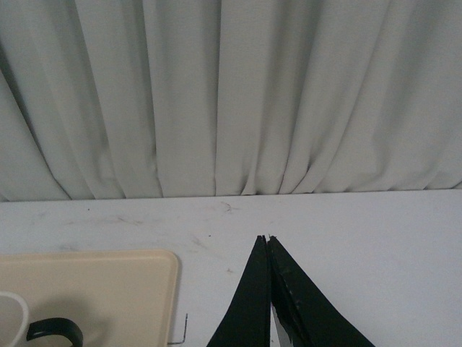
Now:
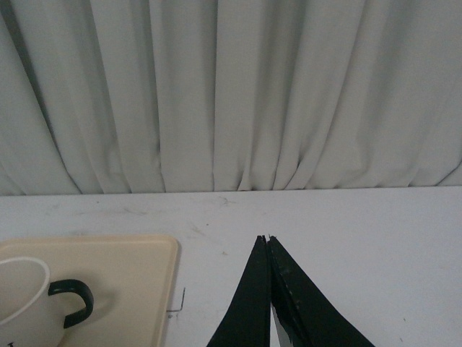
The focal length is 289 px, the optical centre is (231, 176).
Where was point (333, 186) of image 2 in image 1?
[344, 190]
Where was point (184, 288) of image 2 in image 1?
[186, 314]
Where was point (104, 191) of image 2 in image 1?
[95, 197]
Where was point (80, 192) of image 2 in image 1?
[69, 198]
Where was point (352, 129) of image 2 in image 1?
[369, 130]
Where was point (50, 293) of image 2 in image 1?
[29, 338]
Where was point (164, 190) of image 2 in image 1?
[162, 195]
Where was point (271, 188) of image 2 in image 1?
[278, 192]
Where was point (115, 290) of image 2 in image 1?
[109, 317]
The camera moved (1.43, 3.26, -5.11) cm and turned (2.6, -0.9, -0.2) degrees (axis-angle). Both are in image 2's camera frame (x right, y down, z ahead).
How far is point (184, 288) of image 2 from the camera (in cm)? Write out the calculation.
Same point in image 1: (186, 314)
Lens distortion: small
Without the rotation = (186, 314) rotated by (-2.6, 0.9, 0.2) degrees = (189, 330)
Disparity in y = 330 − 288 = 42 px
Pixels from centre = 330 − 176 = 154 px
Depth = (focal length × move down − pixels from centre × move ahead) / disparity = (289 × 3.26 − 154 × (-5.11)) / 42 = (942.14 − (-786.94)) / 42 = 1729.08 / 42 = 41.2 cm
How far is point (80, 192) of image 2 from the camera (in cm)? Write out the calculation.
Same point in image 1: (69, 198)
Lens distortion: small
Without the rotation = (69, 198) rotated by (-2.6, 0.9, 0.2) degrees = (74, 210)
Disparity in y = 210 − 192 = 18 px
Pixels from centre = 210 − 176 = 34 px
Depth = (focal length × move down − pixels from centre × move ahead) / disparity = (289 × 3.26 − 34 × (-5.11)) / 18 = (942.14 − (-173.74)) / 18 = 1115.88 / 18 = 62.0 cm
